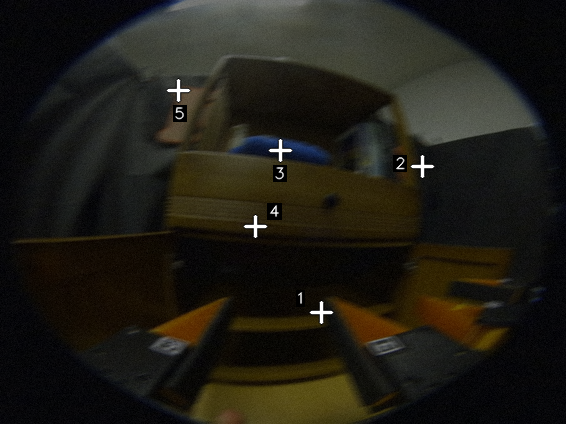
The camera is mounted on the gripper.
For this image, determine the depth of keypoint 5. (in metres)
0.590
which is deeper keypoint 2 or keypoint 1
keypoint 2
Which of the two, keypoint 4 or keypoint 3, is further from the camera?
keypoint 3
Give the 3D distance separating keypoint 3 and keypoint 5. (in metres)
0.736
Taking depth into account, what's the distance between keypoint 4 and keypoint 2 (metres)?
1.174
